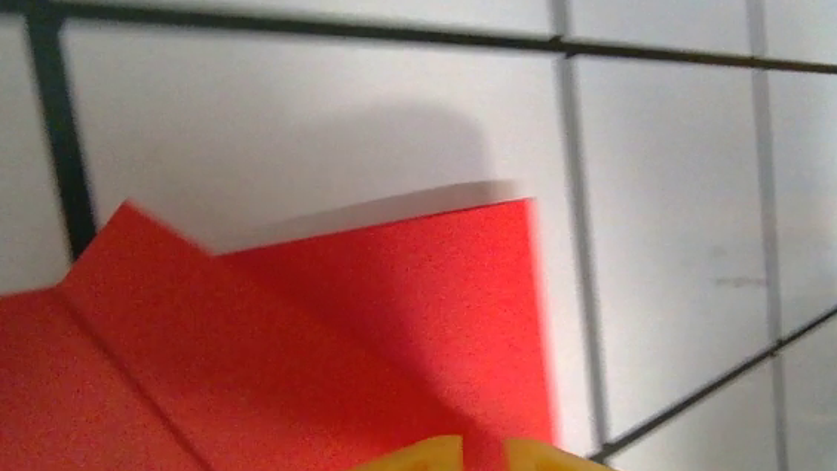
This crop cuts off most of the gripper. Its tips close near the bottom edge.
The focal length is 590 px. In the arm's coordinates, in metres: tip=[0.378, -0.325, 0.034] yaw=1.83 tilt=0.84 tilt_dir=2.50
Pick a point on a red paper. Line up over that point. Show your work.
Red paper: pixel (342, 324)
Going straight down, the gripper lands at: (419, 443)
Error right in the picture ≈ -0.016 m
Error up in the picture ≈ 0.023 m
Picture right, in the arm's axes = (cos(yaw), sin(yaw)) = (cos(1.83), sin(1.83)) = (-0.256, 0.967)
Picture up, in the arm's axes = (-sin(yaw), cos(yaw)) = (-0.967, -0.256)
Move = error right · picture right + error up · picture up = -0.016 · (-0.256, 0.967) + 0.023 · (-0.967, -0.256) = (-0.018, -0.021) m
New position = tip + move = (0.378, -0.325) + (-0.018, -0.021) = (0.360, -0.346) m
Length of the move = √((-0.018)² + (-0.021)²) = 0.028 m
Lined up before the move (within 0.02 m)? 0.028 ≥ 0.02, so no
